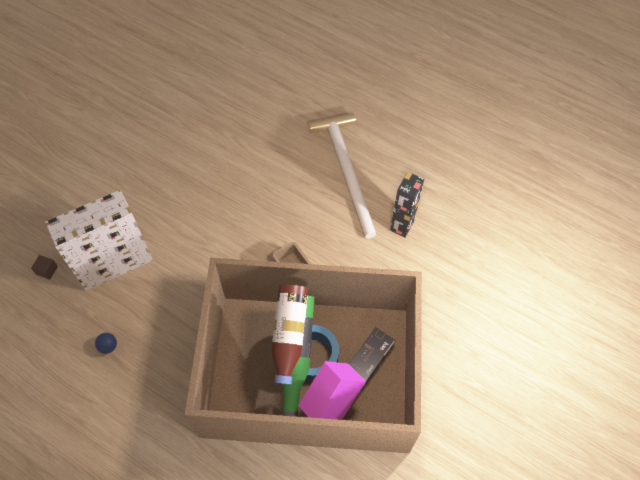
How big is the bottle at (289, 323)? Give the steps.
Real size ≈ 17.4 cm
Edges: (283, 382), (293, 285)
Size in the image = √((293 − 283)² + (382 − 285)²) = 98 px
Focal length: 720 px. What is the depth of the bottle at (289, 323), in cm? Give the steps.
Depth = focal length × real size / size in the image = 720 × 17.4 / 98 = 127.8 cm
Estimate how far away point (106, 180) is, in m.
1.638
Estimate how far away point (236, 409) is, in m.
1.387
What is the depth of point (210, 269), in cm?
134.4
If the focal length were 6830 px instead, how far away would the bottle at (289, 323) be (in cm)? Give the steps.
Depth = focal length × real size / size in the image = 6830 × 17.4 / 98 = 1212.7 cm
